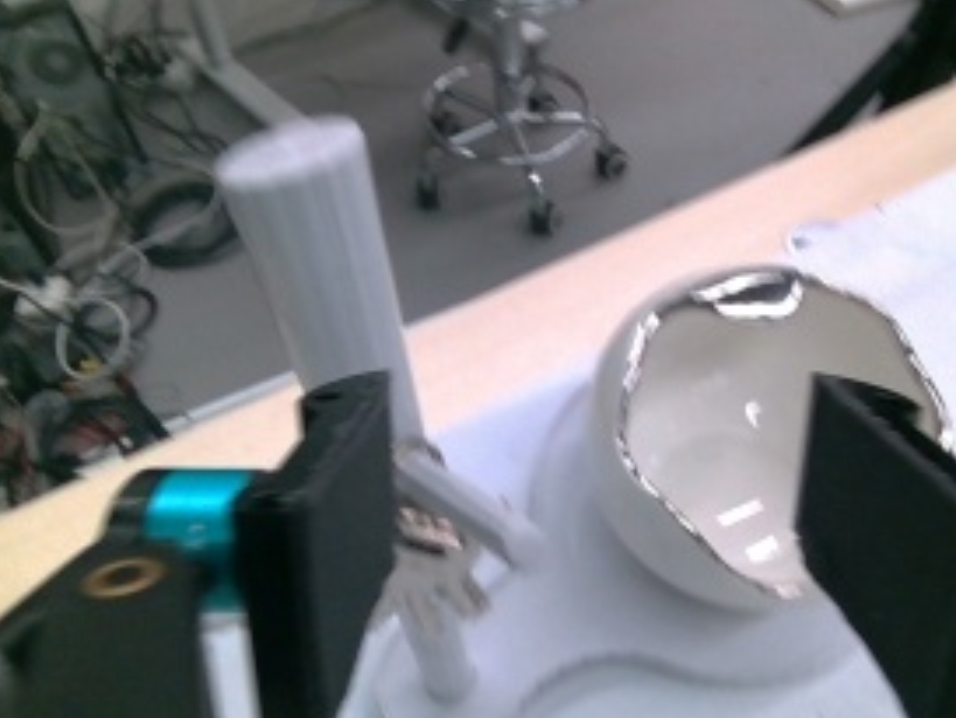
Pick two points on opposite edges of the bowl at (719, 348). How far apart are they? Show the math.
Real span: about 13.2 cm
Edges: (642, 558), (857, 295)
Span in the image = sqrt((857 - 642)^2 + (558 - 295)^2) = 340 px
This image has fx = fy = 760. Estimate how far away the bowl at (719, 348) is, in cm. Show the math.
Depth = focal length * real span / span in the image = 760 * 13.2 / 340 = 29.5 cm
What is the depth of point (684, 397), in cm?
34.2
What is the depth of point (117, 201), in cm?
145.0
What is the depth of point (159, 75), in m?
1.71
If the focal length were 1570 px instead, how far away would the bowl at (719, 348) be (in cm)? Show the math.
Depth = focal length * real span / span in the image = 1570 * 13.2 / 340 = 61.0 cm
